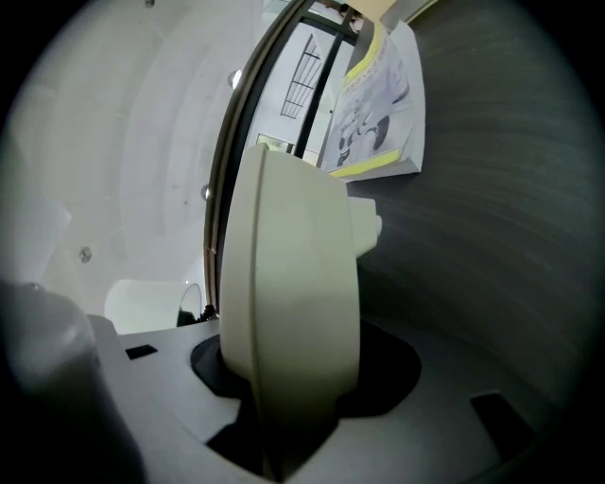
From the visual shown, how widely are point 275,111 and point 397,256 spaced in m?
8.474

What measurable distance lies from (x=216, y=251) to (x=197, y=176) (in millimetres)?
5584

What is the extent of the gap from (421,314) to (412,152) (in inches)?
4.86

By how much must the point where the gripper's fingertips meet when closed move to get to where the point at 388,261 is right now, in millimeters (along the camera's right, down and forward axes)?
(80, -35, 7)

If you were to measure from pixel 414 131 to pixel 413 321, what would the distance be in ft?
0.495

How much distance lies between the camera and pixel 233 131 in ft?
1.047

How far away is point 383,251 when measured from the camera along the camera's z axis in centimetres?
12.0

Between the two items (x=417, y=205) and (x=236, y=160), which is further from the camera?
(x=236, y=160)

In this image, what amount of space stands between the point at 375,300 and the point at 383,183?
114 mm

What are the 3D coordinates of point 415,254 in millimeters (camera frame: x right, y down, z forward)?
(83, 10, 90)

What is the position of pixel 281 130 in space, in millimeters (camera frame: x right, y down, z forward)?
(-1152, -5544, 6091)

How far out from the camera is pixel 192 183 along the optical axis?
3.983 meters

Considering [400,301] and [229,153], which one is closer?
[400,301]

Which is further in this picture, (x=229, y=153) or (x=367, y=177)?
(x=229, y=153)

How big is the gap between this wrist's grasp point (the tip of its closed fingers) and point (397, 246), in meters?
0.098

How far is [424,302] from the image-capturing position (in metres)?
0.076

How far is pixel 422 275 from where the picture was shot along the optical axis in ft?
0.270

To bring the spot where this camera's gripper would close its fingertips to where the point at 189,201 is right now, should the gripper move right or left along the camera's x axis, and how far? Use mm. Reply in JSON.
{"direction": "left", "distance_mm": 3983}

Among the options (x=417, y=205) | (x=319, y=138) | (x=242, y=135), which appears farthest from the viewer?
(x=319, y=138)

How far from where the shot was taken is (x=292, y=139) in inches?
252.25

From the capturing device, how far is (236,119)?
0.306 meters

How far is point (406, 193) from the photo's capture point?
103mm

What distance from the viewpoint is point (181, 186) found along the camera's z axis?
350.0 cm

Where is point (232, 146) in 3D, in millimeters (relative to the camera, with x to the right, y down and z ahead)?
(-204, -270, 336)

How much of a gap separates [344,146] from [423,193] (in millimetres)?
141

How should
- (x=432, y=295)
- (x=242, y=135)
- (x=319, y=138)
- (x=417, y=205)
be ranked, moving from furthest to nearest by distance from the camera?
(x=319, y=138), (x=242, y=135), (x=417, y=205), (x=432, y=295)

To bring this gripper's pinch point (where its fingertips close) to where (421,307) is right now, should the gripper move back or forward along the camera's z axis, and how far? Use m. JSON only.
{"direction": "back", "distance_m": 0.029}
